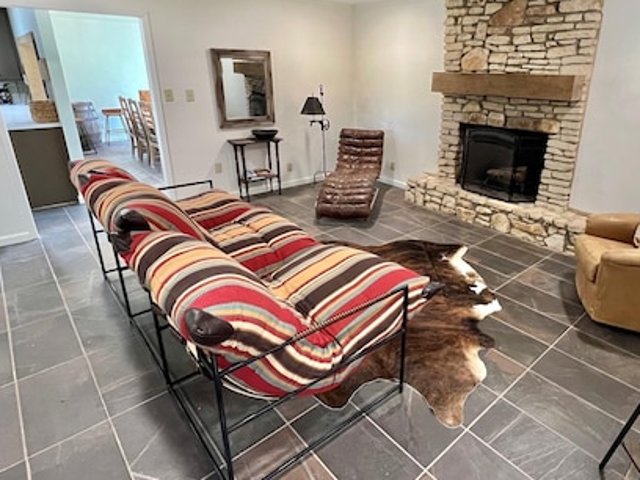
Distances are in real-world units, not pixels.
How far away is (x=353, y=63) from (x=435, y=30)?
1492mm

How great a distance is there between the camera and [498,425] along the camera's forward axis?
5.85 ft

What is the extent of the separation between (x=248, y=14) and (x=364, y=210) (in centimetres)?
266

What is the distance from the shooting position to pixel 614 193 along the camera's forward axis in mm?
3196

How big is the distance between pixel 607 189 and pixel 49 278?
15.4 ft

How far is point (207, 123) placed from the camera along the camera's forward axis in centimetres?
475

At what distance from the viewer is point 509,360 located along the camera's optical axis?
2148 millimetres

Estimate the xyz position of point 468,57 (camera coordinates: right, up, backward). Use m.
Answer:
(1.62, 1.99, -3.95)

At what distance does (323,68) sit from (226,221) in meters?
3.33

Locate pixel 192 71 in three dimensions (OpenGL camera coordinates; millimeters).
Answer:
(-1344, 1860, -4467)

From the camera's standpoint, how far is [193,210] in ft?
9.92

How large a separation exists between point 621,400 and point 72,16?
1005 cm

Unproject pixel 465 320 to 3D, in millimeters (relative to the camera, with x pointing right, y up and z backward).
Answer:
(957, -518, -2497)

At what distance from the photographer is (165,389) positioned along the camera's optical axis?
2.21m

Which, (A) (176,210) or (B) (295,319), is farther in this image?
(A) (176,210)

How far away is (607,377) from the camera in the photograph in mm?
1955

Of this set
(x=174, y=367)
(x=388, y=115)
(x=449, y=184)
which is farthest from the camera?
(x=388, y=115)

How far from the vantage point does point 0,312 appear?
9.84ft

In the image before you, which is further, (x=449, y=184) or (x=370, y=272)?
(x=449, y=184)

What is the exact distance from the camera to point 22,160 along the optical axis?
4.75 metres

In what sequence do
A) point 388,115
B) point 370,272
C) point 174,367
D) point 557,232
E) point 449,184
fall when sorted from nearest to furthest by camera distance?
point 370,272
point 174,367
point 557,232
point 449,184
point 388,115

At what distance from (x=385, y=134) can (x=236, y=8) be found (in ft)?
7.72

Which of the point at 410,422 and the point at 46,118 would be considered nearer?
the point at 410,422
